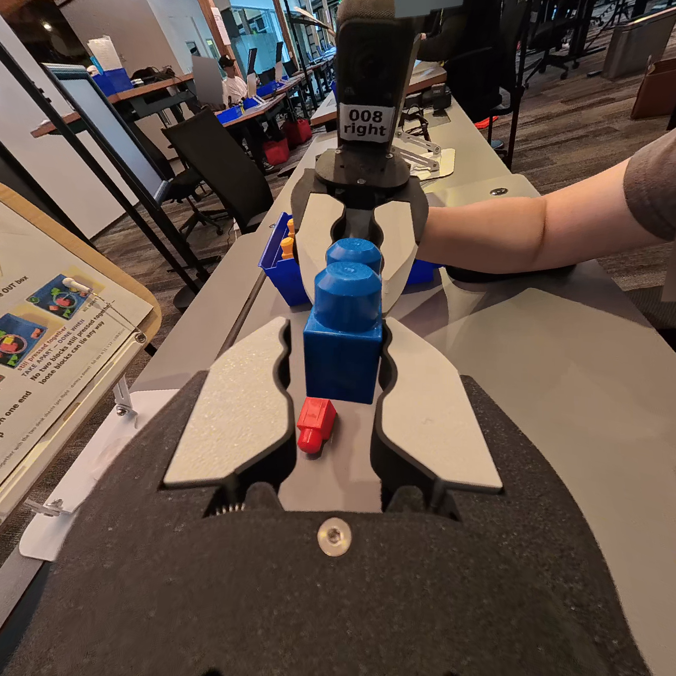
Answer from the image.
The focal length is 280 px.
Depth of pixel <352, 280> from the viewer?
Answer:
10.3 cm
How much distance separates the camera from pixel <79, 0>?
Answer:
492.4 cm
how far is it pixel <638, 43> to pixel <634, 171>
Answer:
429.6 cm
